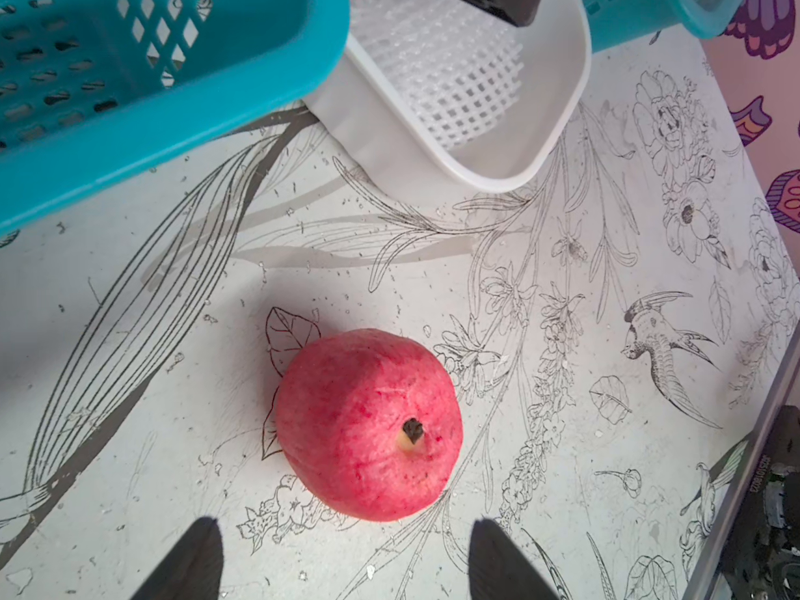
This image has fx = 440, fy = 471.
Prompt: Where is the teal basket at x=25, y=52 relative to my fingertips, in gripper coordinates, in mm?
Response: Move the gripper 131 millimetres left, 91 millimetres up and 137 millimetres forward.

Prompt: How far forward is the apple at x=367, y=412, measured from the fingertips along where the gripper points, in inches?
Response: Looks like 2 inches.

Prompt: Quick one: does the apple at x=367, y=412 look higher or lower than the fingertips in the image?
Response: In the image, the apple at x=367, y=412 appears higher than the fingertips.

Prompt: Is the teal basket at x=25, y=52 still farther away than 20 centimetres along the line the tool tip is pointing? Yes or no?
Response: no

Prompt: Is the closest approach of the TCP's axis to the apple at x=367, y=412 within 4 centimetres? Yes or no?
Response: yes

